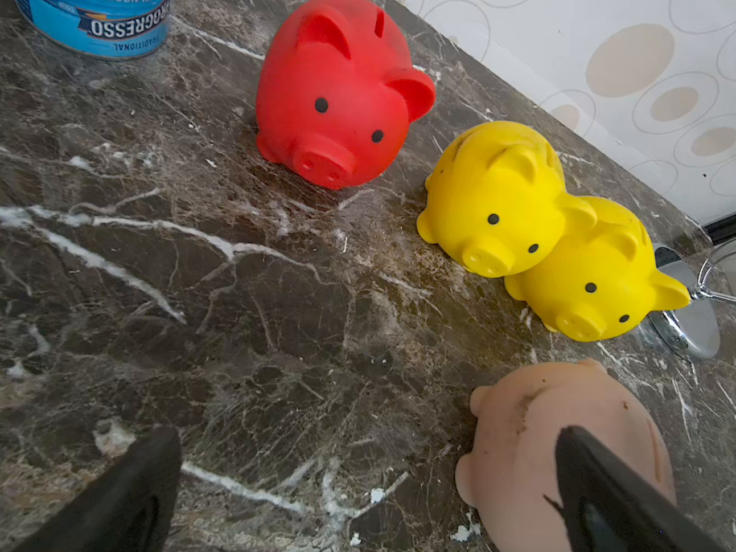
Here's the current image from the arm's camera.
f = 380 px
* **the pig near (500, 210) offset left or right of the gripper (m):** 0.091 right
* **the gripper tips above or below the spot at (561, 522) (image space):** above
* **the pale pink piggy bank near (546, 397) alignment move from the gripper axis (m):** 0.101 right; 0.085 down
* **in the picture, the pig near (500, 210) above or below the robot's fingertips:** above
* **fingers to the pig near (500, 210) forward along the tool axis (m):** 0.171
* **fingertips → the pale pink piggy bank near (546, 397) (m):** 0.159
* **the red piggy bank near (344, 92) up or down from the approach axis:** up
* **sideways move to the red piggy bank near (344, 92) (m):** 0.011 left
